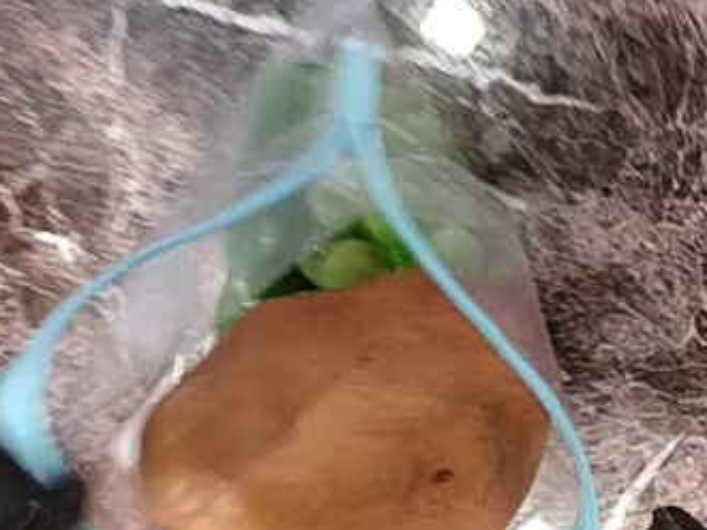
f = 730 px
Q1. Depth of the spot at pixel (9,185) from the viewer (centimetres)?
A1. 31.1 centimetres

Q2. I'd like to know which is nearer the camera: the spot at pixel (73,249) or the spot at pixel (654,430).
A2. the spot at pixel (654,430)

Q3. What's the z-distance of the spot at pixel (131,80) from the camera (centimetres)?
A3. 27.7 centimetres

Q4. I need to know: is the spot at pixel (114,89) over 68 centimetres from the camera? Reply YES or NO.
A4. NO

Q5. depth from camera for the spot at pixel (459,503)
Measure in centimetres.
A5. 12.9 centimetres

